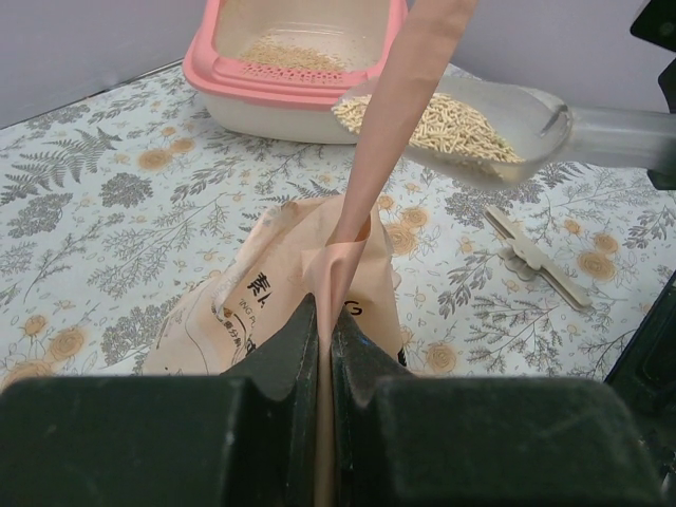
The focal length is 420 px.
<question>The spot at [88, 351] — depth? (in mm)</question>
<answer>360</answer>
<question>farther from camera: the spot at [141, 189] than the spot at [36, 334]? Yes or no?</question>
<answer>Yes</answer>
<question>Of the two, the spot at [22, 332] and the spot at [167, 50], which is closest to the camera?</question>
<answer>spot at [22, 332]</answer>
